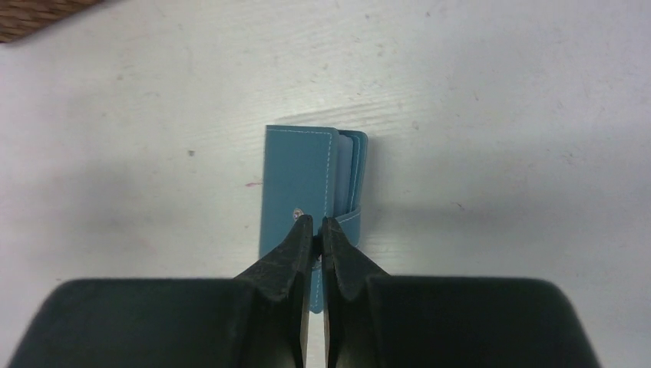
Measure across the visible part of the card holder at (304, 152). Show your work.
Physical span: about 5.6 cm
Edges: (263, 190), (360, 195)
Apparent span = sqrt((360 - 263)^2 + (195 - 190)^2) = 97 px
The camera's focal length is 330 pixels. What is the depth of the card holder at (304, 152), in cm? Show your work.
Distance = focal length * physical span / apparent span = 330 * 5.6 / 97 = 19.1 cm
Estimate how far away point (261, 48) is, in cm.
23.1
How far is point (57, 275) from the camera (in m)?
0.302
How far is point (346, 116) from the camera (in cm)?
22.2
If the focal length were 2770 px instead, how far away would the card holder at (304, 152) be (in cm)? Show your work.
Distance = focal length * physical span / apparent span = 2770 * 5.6 / 97 = 159.9 cm
